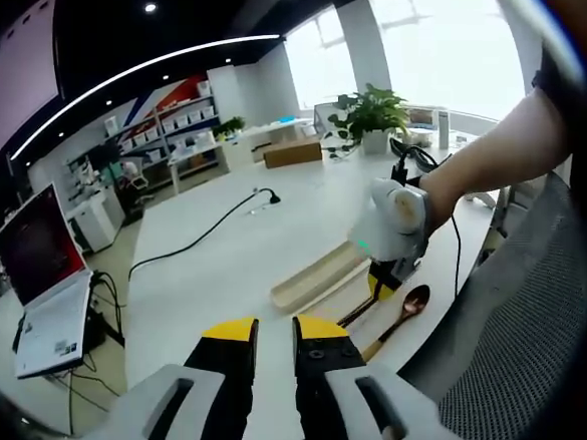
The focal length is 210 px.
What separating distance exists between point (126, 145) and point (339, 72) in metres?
5.550

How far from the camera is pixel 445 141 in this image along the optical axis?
0.957 meters

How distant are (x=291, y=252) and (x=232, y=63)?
6.472 m

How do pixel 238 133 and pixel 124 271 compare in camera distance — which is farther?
pixel 238 133

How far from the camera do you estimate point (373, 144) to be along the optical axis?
99.1cm

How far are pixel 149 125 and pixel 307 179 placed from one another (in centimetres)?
585.5

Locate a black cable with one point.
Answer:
(205,234)

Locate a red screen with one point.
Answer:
(39,258)

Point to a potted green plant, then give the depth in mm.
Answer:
(371,113), 876 mm

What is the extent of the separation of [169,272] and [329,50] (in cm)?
392.8

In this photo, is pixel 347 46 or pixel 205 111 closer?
pixel 347 46

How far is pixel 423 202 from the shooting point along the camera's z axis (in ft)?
0.571

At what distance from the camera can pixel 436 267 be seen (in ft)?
1.126

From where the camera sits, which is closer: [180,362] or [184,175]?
[180,362]

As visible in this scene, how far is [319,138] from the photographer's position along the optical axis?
1070 mm

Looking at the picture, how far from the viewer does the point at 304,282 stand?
0.392m

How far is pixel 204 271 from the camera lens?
477mm

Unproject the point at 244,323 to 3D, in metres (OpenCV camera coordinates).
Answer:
(-0.025, 0.053, 0.097)

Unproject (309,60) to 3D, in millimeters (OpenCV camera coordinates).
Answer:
(356, -3124, 3293)

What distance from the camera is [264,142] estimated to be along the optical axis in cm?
473.3
